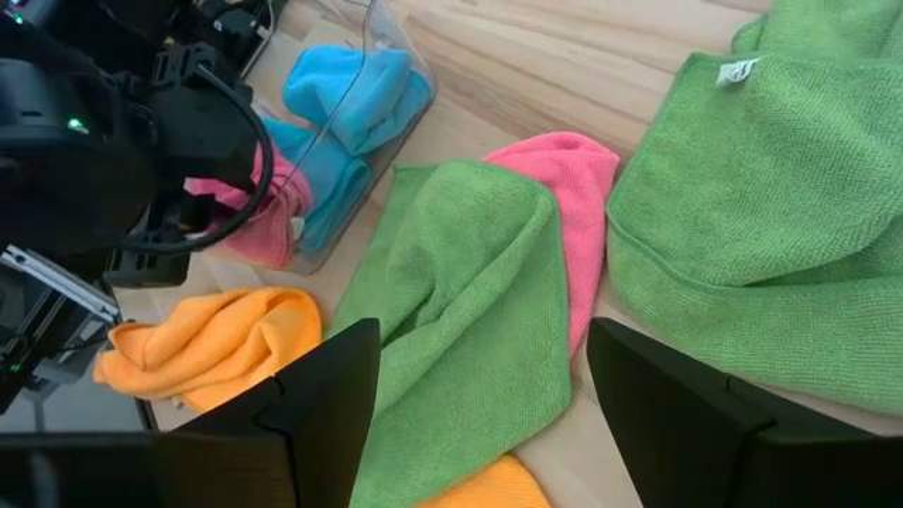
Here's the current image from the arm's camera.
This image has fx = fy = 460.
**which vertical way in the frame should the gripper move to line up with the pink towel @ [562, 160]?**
Up.

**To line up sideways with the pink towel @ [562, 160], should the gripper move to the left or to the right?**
Right.

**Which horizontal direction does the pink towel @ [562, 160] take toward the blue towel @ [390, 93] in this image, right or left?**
Left.

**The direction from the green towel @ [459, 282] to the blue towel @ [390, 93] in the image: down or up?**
Up.

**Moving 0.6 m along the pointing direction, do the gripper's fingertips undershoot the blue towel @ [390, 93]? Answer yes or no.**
No.

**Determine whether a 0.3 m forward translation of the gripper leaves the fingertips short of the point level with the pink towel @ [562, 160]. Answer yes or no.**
No.

